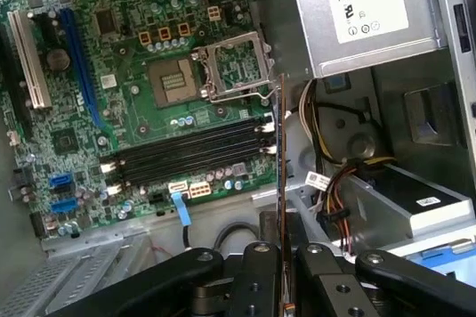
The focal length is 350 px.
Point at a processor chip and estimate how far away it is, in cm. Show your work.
Pixel: (171, 77)
Opposite edges: (151, 86), (193, 75)
Span in pixels = √((193 - 151)² + (86 - 75)²) = 43 px
Real span ≈ 3.9 cm
Depth = focal length · real span / span in pixels = 350 · 3.9 / 43 = 31.7 cm
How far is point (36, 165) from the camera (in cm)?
32.5
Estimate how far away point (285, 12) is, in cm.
22.9
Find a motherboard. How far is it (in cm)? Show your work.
Pixel: (129, 69)
Opposite edges: (2, 114), (267, 60)
Span in pixels = √((267 - 2)² + (114 - 60)²) = 270 px
Real span ≈ 24.8 cm
Depth = focal length · real span / span in pixels = 350 · 24.8 / 270 = 32.1 cm
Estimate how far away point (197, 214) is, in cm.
35.5
